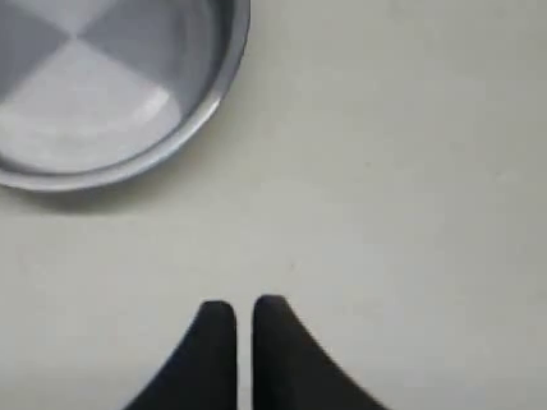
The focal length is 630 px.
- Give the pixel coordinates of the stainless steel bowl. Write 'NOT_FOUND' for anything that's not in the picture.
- (53, 33)
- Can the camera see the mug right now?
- Nope.
